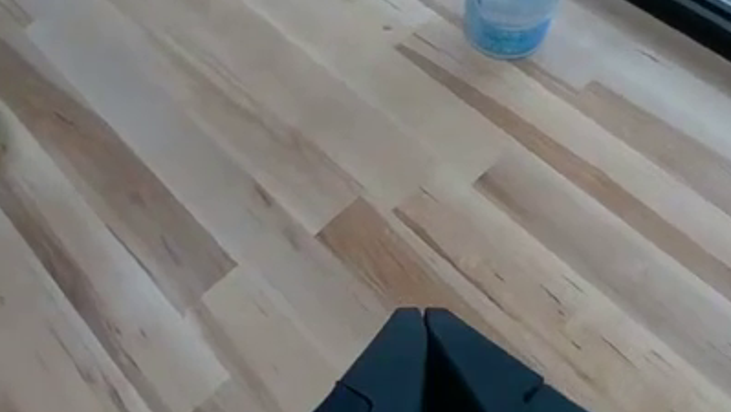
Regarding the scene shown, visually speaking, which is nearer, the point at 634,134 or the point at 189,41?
the point at 634,134

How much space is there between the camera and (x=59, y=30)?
0.46m

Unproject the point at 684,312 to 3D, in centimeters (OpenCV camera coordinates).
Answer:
(17.3, 5.8, 31.8)

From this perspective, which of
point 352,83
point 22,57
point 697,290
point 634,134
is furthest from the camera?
point 22,57

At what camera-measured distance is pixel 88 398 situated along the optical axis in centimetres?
32.7

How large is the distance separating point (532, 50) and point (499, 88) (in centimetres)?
3.6

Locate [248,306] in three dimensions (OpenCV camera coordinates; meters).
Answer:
(-0.068, 0.059, 0.343)

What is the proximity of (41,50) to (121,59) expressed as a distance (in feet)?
0.22

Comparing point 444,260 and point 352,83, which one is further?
point 352,83

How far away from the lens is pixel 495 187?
1.193ft

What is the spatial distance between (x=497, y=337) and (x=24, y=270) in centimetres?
29.0

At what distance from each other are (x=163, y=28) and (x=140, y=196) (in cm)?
14.4

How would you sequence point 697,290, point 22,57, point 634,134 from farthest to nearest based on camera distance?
1. point 22,57
2. point 634,134
3. point 697,290

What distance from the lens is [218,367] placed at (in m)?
0.33

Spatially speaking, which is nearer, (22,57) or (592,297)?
(592,297)

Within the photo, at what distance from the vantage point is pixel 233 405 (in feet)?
1.04

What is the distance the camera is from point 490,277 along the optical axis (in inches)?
13.30

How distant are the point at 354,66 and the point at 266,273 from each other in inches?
6.30

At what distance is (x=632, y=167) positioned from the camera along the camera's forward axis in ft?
1.19

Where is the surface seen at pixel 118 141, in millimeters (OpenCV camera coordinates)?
(-168, -43, 407)

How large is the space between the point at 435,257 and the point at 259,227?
4.29 inches

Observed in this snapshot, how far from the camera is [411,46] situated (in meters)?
0.42

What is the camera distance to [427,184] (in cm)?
36.9
